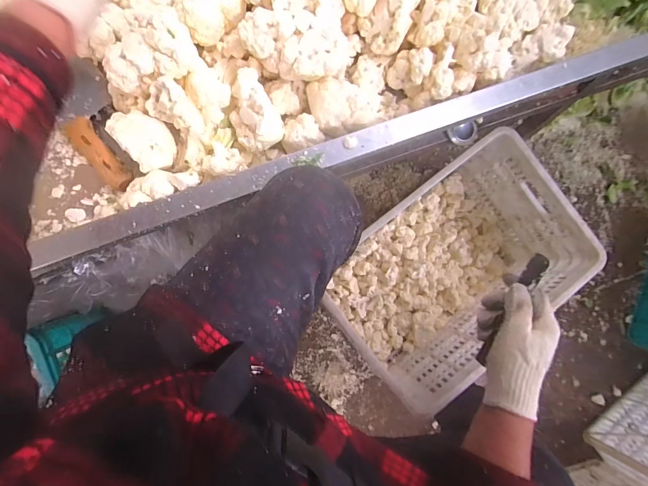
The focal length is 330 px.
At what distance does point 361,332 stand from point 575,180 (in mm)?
809

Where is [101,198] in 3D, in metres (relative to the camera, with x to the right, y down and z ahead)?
(-0.311, -0.060, 0.459)

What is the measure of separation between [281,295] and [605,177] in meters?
1.15

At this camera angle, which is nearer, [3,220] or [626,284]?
[3,220]

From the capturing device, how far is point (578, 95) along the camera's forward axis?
78.1cm

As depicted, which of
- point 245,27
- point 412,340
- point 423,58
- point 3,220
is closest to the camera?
point 3,220

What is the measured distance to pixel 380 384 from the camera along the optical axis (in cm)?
85.6

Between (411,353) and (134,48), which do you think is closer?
(134,48)

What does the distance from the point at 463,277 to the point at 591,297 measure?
0.47m

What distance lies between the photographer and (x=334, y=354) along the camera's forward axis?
85.4 cm

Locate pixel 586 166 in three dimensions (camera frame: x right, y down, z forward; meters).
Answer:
(0.788, -0.225, 1.041)

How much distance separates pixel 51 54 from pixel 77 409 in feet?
1.04

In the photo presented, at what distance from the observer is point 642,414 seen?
3.028 feet

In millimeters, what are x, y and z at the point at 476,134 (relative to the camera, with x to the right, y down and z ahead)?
(314, -220, 708)

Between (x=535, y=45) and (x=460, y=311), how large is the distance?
56.7cm

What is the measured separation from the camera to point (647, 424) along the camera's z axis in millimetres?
885

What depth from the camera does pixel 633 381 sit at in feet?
3.28

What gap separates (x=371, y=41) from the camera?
49.6cm

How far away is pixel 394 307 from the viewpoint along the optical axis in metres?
0.82

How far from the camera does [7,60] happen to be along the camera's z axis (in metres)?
0.27

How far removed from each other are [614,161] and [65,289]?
57.80 inches

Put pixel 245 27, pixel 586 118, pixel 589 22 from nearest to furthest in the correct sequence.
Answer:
pixel 245 27
pixel 589 22
pixel 586 118

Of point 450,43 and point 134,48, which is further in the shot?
point 450,43
